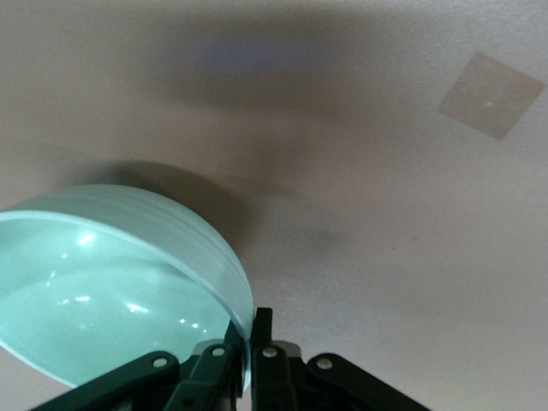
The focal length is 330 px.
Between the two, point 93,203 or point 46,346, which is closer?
point 93,203

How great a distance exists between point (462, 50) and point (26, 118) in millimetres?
200

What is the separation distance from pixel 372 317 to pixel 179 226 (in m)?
0.13

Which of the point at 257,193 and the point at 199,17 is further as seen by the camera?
the point at 257,193

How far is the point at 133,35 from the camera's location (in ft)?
0.45

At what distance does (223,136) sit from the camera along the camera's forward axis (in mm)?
152

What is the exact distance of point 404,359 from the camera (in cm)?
20.9

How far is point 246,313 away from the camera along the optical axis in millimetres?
132

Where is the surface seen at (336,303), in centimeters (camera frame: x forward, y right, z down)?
(19.4, 3.6, 5.7)

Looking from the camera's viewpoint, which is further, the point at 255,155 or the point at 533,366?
the point at 533,366

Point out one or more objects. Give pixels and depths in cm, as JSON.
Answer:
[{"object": "bowl", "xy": [112, 283], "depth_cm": 18.0}]

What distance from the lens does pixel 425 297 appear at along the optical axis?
18.0cm

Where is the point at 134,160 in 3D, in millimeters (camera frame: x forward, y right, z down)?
(167, -72, -23)

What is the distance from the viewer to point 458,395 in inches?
8.59

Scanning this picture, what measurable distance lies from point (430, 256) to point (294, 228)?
70mm

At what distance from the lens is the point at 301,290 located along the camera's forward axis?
7.63 inches

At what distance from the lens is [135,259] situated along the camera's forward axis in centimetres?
17.7

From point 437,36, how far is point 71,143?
6.81 inches
